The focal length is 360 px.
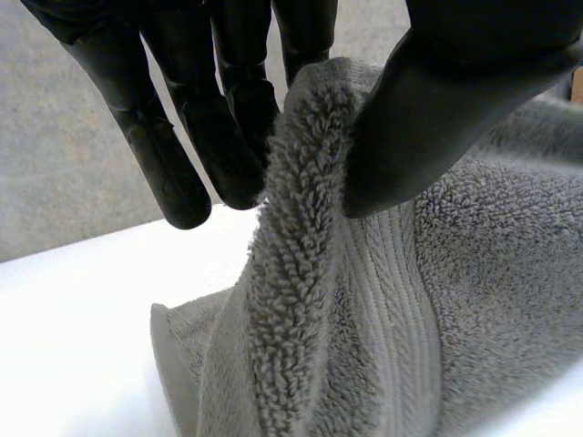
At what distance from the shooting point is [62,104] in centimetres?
55.4

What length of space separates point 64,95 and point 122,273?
0.305 m

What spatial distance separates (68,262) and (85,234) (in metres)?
0.091

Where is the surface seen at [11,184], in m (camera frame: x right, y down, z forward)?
(-0.432, -0.057, 0.545)

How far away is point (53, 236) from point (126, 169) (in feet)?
0.524

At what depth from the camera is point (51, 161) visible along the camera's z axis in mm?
563

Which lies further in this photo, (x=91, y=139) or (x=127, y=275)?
(x=91, y=139)

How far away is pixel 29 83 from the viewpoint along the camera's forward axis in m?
0.528

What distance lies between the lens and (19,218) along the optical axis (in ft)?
1.835

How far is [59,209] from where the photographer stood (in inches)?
22.95

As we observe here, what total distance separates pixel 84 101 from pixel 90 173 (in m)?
0.115

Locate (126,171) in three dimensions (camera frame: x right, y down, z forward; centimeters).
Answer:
(-29.0, -8.7, 62.0)

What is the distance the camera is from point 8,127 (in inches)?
20.78

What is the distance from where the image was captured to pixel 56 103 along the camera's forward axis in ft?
1.803

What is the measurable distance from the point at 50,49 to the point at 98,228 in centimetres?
28.4

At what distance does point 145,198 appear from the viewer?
2.119ft

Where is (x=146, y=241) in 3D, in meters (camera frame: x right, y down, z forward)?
(-0.234, 0.032, 0.571)

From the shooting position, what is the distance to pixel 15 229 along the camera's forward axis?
0.560m
